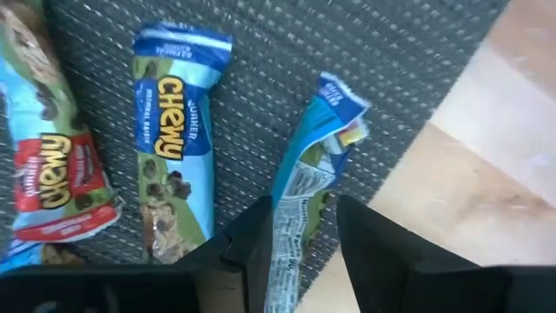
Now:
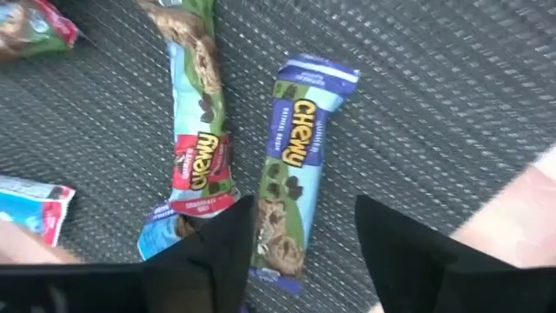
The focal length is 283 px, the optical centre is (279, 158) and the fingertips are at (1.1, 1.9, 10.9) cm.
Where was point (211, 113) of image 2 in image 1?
[54, 107]
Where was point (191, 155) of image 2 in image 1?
[36, 164]
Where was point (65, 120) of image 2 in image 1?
out of view
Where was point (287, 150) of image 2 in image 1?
[159, 141]
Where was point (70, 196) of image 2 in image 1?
out of view
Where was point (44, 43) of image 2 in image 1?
out of view
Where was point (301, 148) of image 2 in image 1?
[176, 136]
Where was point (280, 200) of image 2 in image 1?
[165, 202]
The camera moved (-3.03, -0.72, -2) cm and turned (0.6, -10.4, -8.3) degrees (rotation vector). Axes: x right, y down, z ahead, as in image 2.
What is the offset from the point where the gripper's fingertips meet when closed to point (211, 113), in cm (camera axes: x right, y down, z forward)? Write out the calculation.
In image 1: (54, 107)
Lens distortion: small
Without the rotation = (54, 107) rotated by (-0.6, 10.4, 8.3) degrees = (136, 91)
Parallax in x = 136 - 211 = -75 px
Pixels from centre = 136 - 279 = -143 px
Depth = (focal length * move right - pixels from centre * move ahead) / parallax = (283 * (-3.03) - (-143) * (-2)) / (-75) = (-857.49 - 286) / (-75) = -1143.49 / (-75) = 15.2 cm
Right of the camera = (x - centre x) * depth / focal length = (211 - 279) * 15.2 / 283 = -3.7 cm
Down from the camera = (y - centre y) * depth / focal length = (113 - 158) * 15.2 / 283 = -2.4 cm
From the fingertips = (right, down, depth) - fingertips = (-3.7, -2.4, 15.2) - (1.1, 1.9, 10.9) = (-4.8, -4.3, 4.3) cm
Between the fingers? no
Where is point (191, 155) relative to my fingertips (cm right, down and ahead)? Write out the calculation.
In image 1: (36, 164)
Lens distortion: small
Without the rotation = (36, 164) rotated by (-0.6, 10.4, 8.3) degrees = (115, 139)
Parallax in x = 115 - 191 = -76 px
Pixels from centre = 115 - 279 = -164 px
Depth = (focal length * move right - pixels from centre * move ahead) / parallax = (283 * (-3.03) - (-164) * (-2)) / (-76) = (-857.49 - 328) / (-76) = -1185.49 / (-76) = 15.6 cm
Right of the camera = (x - centre x) * depth / focal length = (191 - 279) * 15.6 / 283 = -4.9 cm
Down from the camera = (y - centre y) * depth / focal length = (155 - 158) * 15.6 / 283 = -0.2 cm
From the fingertips = (right, down, depth) - fingertips = (-4.9, -0.2, 15.6) - (1.1, 1.9, 10.9) = (-6.0, -2.1, 4.7) cm
Between the fingers? no
